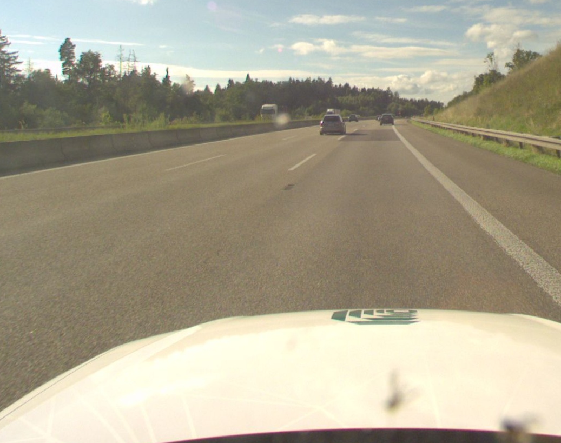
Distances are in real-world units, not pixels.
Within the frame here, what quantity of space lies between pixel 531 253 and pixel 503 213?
7.54 feet

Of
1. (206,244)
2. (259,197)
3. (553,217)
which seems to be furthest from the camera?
(259,197)

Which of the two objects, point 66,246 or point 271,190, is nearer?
point 66,246

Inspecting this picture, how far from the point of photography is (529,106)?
28986 millimetres

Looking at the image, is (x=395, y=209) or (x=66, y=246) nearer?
(x=66, y=246)

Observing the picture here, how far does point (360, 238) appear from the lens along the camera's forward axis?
6535 millimetres

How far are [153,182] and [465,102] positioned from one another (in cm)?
4347

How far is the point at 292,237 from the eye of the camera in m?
6.82

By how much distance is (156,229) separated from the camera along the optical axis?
771 cm

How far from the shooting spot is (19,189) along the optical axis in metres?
12.4

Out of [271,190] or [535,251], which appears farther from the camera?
[271,190]

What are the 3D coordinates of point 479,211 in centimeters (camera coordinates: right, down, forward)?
(308, -13, 788)

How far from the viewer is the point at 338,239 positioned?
654 cm

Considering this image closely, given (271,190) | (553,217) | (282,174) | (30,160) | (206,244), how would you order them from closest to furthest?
(206,244), (553,217), (271,190), (282,174), (30,160)

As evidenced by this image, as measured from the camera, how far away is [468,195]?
9.40 m

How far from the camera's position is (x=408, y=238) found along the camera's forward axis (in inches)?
253

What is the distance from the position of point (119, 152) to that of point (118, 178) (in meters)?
9.53

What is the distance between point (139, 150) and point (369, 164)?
506 inches

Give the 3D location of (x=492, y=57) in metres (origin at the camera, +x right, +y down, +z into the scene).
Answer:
(24.36, -18.31, 55.60)

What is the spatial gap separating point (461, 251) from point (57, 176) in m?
12.1

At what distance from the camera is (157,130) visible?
27.6 metres

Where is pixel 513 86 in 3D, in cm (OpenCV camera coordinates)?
(2010, -1113, 4168)

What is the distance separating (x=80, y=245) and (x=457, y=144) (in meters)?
20.4
